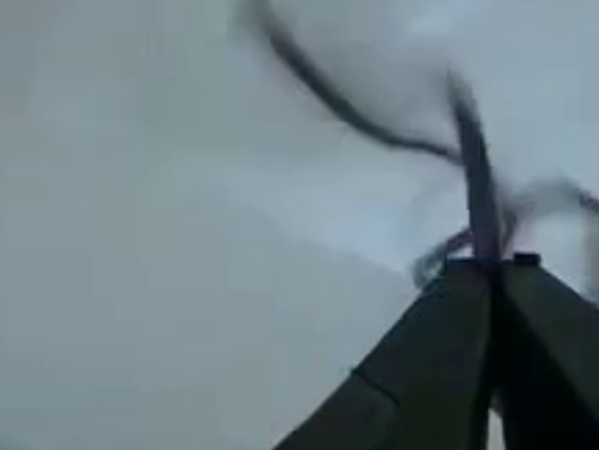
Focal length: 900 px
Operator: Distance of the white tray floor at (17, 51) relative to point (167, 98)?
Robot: About 0.031 metres.
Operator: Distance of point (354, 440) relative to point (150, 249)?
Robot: About 0.141 metres.
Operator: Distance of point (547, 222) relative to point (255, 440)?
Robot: About 0.082 metres.
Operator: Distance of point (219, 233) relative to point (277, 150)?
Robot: About 0.023 metres.
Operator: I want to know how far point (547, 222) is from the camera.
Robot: That's 0.194 metres.
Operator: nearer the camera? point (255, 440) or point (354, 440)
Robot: Looks like point (354, 440).
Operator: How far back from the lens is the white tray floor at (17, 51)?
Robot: Roughly 0.190 metres from the viewpoint.
